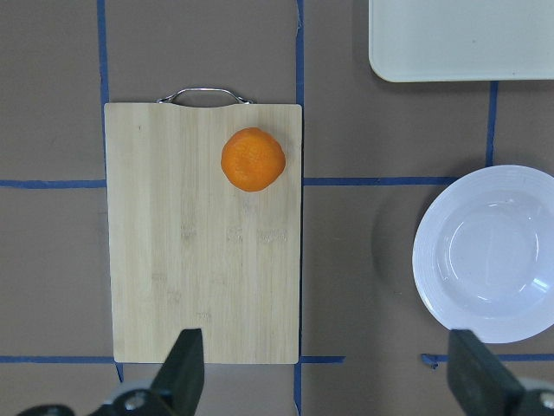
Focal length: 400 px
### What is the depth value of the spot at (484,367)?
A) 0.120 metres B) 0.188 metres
A

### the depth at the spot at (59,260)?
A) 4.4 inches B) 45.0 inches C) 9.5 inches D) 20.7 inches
D

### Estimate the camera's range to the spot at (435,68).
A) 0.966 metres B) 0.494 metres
B

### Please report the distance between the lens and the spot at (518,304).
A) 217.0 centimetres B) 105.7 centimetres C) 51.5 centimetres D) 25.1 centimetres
C

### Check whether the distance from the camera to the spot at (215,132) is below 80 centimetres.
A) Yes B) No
A

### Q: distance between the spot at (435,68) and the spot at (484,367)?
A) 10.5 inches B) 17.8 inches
B

